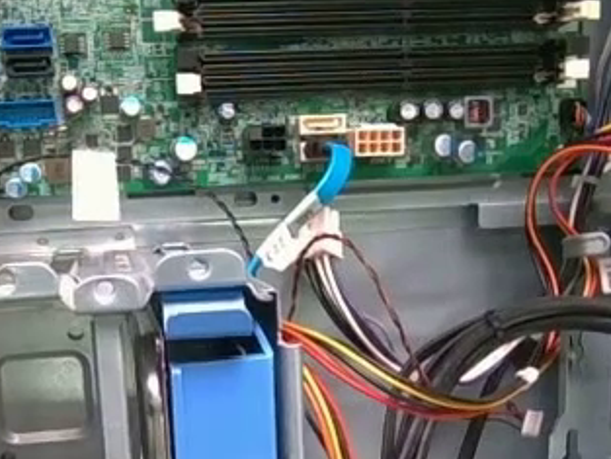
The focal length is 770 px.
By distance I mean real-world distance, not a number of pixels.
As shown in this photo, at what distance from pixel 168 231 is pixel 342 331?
0.07m

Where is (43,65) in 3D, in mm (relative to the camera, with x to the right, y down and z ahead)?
(-90, -56, 264)

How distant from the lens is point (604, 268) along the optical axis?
0.30 metres

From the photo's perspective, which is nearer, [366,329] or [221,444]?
[221,444]

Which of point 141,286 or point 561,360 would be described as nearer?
point 141,286

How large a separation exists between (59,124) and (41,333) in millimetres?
80

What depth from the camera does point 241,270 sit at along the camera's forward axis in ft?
0.48

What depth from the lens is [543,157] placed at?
1.040 feet

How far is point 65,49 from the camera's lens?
0.880 feet

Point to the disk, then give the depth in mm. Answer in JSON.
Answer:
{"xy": [225, 407], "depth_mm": 149}

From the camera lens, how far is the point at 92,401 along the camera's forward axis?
29.1cm

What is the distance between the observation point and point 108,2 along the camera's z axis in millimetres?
273

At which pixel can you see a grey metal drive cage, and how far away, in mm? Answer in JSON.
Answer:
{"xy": [43, 418], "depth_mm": 288}

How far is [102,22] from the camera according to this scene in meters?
0.27

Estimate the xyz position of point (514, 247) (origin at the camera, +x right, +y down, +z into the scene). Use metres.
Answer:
(0.084, 0.008, 0.329)

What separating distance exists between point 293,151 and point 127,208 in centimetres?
6.4

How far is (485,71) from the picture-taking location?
11.95 inches

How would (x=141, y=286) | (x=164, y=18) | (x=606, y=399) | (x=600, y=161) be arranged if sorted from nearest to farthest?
(x=141, y=286)
(x=164, y=18)
(x=606, y=399)
(x=600, y=161)

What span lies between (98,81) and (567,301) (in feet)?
0.57
